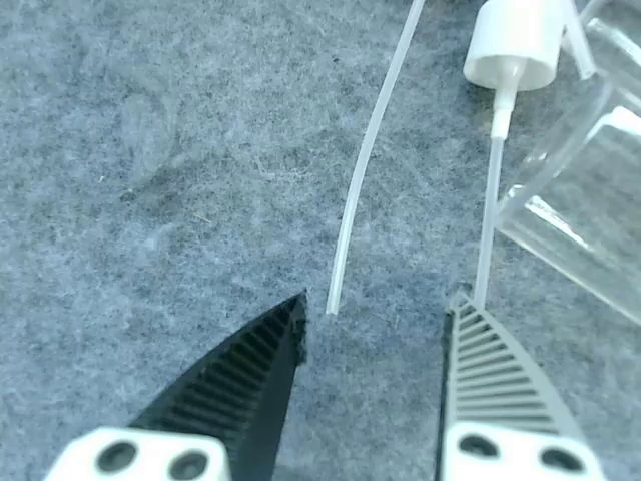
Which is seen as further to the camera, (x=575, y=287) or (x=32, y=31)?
(x=32, y=31)

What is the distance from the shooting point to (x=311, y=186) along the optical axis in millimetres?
161

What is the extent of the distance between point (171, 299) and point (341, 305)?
0.200 feet

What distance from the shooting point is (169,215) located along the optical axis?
0.543 feet

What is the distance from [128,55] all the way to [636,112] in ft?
0.595

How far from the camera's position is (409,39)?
6.38 inches

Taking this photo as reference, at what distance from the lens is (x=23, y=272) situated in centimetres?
17.0

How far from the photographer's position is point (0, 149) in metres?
0.175

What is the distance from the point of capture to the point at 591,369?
0.483 feet

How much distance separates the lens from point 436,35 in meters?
0.161

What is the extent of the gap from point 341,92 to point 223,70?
0.045 meters

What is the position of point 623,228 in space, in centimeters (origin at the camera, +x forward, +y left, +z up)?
(14.9, -10.0, 0.3)

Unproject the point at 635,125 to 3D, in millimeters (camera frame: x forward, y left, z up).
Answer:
(149, -104, 37)

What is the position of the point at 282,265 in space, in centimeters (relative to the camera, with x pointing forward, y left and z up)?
(16.0, 1.3, -0.9)

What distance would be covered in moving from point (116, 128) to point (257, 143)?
0.179ft

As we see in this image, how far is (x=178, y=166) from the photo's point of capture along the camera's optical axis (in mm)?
166

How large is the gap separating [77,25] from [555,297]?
202 millimetres

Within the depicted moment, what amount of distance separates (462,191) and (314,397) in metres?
0.087

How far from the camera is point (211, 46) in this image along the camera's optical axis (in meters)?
0.170
